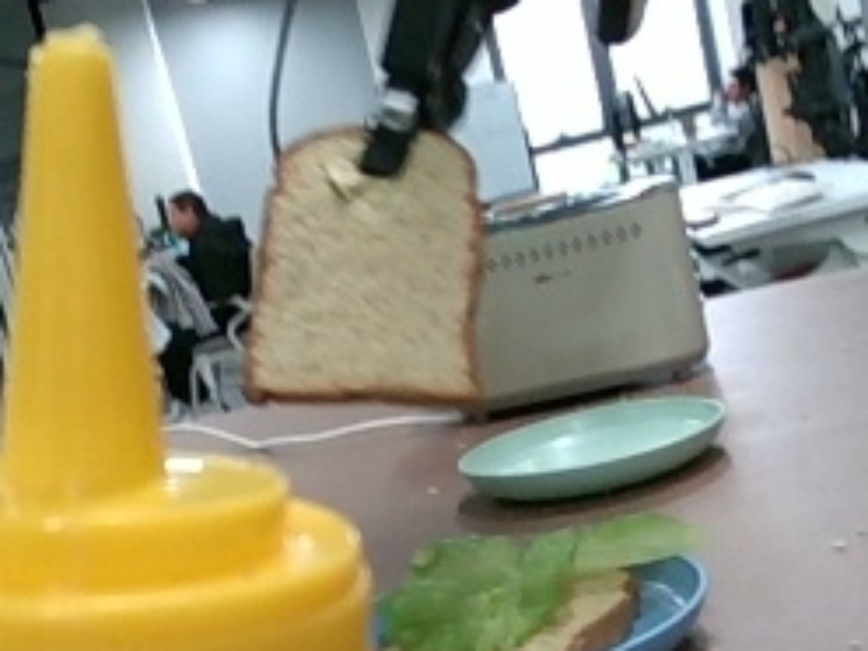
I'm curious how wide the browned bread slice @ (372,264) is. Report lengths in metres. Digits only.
0.125
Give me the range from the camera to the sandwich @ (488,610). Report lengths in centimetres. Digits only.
67.2
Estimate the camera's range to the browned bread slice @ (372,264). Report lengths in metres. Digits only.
0.761
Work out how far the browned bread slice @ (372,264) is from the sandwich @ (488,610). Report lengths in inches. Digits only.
8.5
